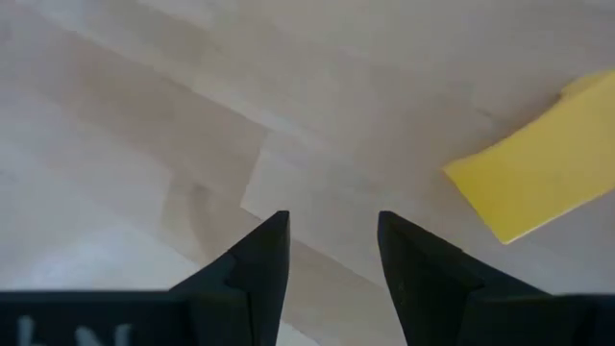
Tell me the sideways distance I'd have to cover to line up with the yellow block located at (550, 185). (Unit: inches)
Answer: 2.7 right
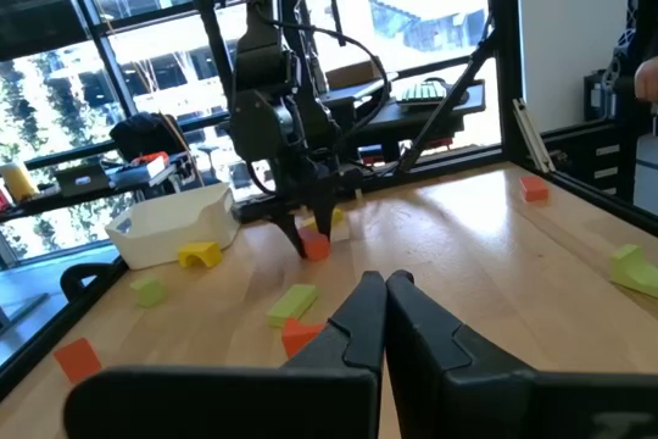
Tell me the sideways distance I'd have to cover to line up with the red block located at (77, 357). (Unit: inches)
Answer: 11.6 left
